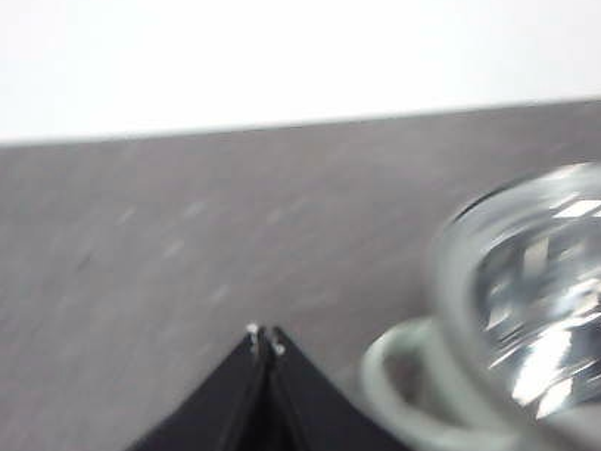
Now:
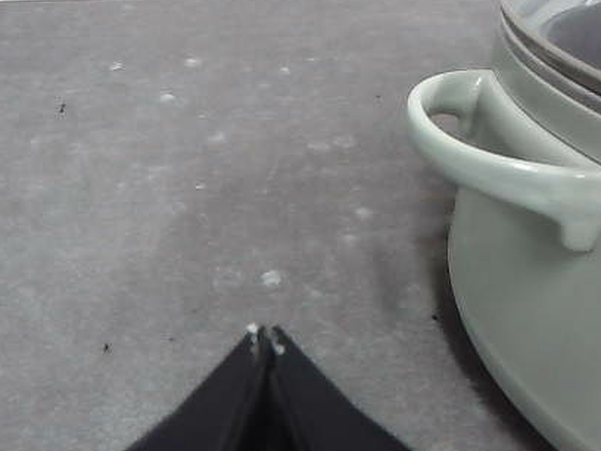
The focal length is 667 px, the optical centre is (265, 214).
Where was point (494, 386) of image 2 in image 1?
out of view
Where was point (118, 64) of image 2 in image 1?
[128, 212]
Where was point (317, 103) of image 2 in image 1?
[304, 255]
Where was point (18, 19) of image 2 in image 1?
[34, 163]
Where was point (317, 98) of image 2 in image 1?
[304, 248]
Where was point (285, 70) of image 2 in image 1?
[275, 217]
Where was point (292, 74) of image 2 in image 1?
[281, 222]
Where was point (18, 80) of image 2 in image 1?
[39, 233]
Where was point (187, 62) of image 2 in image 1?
[188, 210]
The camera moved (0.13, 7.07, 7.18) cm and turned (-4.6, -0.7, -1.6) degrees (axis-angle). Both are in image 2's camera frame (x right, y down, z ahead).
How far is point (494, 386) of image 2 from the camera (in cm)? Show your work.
Same point in image 1: out of view, so can't triangulate
Depth ≈ 26.6 cm
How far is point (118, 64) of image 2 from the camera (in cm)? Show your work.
Same point in image 1: (128, 212)
Lens distortion: small
With the camera's turn undone = (128, 212) rotated by (4.6, 0.7, 1.6) degrees = (137, 155)
Shift in y = 155 − 64 = 91 px
Pixels from centre = 155 − 214 = -59 px
Depth = (focal length × move down − pixels from centre × move ahead) / shift = (667 × 7.07 − (-59) × 7.18) / 91 = (4715.69 − (-423.62)) / 91 = 5139.31 / 91 = 56.5 cm
